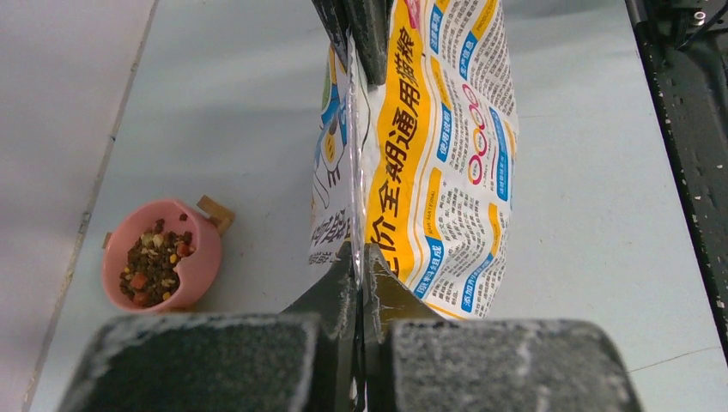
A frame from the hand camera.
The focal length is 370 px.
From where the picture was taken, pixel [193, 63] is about 58.0 centimeters away.
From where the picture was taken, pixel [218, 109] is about 52.9 centimeters away.
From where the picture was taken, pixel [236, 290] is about 42.2 centimeters away.
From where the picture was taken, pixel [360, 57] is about 14.2 centimeters away.
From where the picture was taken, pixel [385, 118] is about 16.4 centimeters away.
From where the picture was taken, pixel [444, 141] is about 20.0 centimeters away.
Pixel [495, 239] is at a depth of 22.4 centimeters.
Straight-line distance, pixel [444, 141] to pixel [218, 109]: 42.9 centimeters.
